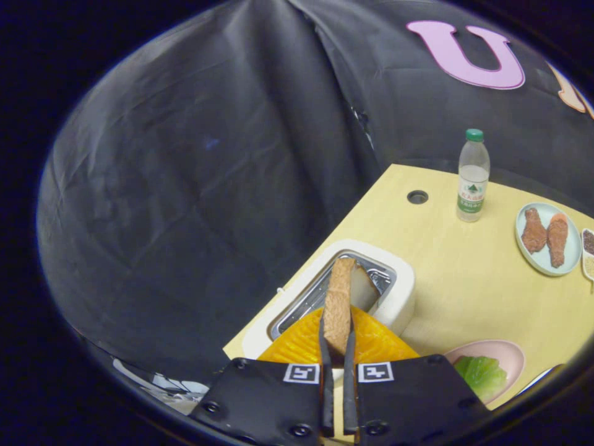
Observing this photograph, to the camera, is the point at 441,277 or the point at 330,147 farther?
the point at 330,147

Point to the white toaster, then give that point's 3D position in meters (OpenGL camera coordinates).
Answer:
[401, 290], at (0.095, -0.073, -0.162)

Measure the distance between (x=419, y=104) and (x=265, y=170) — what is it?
0.501 metres

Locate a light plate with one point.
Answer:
(570, 259)

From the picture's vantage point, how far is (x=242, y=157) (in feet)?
1.727

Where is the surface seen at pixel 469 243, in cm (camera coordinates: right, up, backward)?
(34.0, -4.5, -29.6)

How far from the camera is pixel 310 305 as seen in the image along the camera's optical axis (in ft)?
0.686

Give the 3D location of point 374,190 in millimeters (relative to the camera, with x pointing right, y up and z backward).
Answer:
(224, 113, -563)

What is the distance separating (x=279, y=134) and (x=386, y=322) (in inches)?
22.85

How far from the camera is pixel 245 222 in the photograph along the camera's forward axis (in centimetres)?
59.0

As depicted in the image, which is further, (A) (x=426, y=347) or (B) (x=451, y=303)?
(B) (x=451, y=303)

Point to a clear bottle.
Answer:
(473, 177)

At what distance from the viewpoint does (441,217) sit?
37.8cm

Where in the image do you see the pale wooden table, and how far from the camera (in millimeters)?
(464, 291), 239 millimeters

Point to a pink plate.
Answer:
[505, 351]

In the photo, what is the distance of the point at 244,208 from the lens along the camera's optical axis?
577 millimetres

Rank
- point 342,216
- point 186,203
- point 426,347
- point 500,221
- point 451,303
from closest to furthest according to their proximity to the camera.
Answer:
1. point 426,347
2. point 451,303
3. point 500,221
4. point 186,203
5. point 342,216

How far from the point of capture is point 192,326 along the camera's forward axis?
1.816ft

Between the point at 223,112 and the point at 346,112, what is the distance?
1.283 ft

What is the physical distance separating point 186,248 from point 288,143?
454 mm

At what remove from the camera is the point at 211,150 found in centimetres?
47.9

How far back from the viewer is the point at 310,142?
597 millimetres
